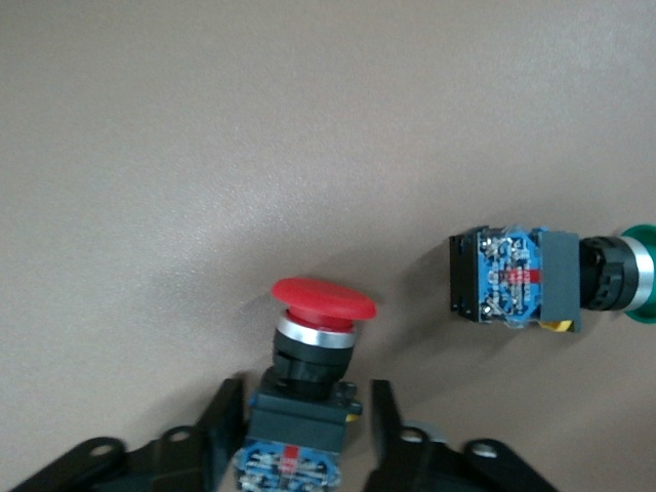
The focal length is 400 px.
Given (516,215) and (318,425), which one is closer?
(318,425)

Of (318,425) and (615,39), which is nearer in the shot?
(318,425)

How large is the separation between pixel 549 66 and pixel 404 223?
0.098 metres

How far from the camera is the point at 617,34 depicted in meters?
0.180

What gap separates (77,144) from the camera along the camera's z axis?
0.160 meters

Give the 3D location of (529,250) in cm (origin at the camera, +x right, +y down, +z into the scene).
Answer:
(7.2, 0.0, 14.4)

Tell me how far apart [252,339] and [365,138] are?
3.80 inches

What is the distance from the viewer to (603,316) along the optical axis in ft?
0.578

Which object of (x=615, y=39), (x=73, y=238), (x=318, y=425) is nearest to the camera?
(x=318, y=425)

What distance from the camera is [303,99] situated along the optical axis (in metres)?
0.167

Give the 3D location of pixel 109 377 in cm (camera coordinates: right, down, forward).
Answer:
(-8.9, 5.1, 15.8)

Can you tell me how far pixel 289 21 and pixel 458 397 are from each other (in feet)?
0.578

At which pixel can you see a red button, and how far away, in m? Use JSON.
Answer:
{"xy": [313, 350], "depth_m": 0.137}

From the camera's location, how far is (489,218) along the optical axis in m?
0.173

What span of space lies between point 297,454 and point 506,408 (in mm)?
95

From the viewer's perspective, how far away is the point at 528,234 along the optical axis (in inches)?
5.75

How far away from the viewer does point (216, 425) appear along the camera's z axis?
0.422ft

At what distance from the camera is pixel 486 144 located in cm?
17.3
